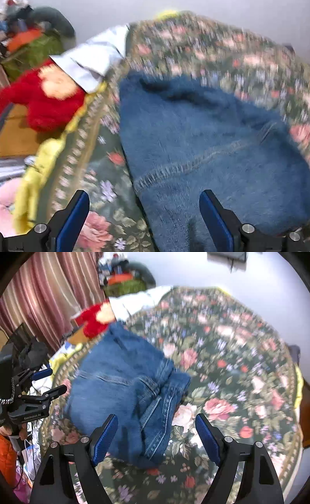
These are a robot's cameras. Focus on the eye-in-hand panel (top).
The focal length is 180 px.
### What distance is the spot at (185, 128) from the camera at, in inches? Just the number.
8.9

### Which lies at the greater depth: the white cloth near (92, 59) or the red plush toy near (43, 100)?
white cloth

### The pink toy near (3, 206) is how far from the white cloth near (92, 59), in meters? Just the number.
0.540

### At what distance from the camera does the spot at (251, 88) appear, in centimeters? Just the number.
36.1

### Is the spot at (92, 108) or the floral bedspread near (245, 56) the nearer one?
spot at (92, 108)

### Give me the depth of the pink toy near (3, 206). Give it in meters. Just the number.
0.327

